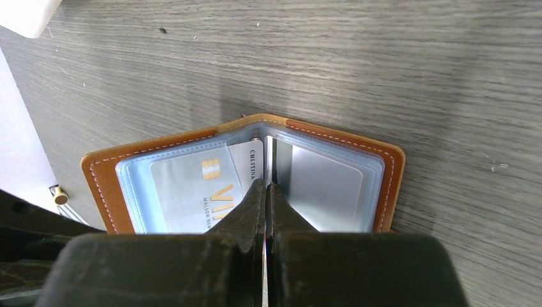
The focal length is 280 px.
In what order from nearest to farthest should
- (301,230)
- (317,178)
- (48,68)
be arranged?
(301,230) < (317,178) < (48,68)

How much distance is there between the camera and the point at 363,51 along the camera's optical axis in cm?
10.7

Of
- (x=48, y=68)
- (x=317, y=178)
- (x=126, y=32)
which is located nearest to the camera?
(x=317, y=178)

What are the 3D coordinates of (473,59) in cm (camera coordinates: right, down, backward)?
(6.4, -3.1, -8.8)

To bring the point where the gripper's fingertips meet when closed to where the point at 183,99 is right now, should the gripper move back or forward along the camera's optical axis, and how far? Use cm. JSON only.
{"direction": "forward", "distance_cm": 4.0}

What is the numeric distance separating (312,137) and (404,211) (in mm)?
52

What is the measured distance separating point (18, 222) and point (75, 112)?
0.238 metres

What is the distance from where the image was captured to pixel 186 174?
0.129 metres

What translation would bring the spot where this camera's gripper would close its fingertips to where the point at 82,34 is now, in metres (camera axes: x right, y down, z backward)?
(-0.167, -0.124, -0.095)

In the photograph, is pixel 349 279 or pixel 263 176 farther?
pixel 263 176

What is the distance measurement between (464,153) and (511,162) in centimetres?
1.3

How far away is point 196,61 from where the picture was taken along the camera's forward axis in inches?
6.57

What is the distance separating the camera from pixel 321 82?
0.123 metres

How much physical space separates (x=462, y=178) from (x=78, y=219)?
0.645 metres

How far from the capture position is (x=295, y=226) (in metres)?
0.084

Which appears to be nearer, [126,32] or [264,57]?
[264,57]

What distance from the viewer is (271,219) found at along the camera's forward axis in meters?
0.090

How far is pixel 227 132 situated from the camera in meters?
0.134

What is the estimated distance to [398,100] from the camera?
10.6 cm

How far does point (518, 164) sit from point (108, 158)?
0.153 m

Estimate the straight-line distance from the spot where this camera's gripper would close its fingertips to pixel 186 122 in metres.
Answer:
0.086

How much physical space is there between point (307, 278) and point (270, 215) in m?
0.064

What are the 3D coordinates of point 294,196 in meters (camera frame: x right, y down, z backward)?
(0.012, 0.022, -0.144)

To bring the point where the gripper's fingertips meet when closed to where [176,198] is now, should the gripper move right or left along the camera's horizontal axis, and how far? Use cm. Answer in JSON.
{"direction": "left", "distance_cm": 4.2}

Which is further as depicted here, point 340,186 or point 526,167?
point 340,186

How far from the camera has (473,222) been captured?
0.106 m

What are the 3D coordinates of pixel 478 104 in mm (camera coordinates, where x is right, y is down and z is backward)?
(69, -17, -91)
